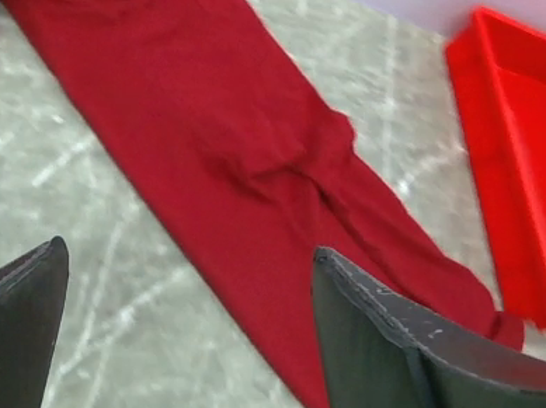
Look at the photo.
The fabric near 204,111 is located four hundred sixteen millimetres from the end effector's fingertips.
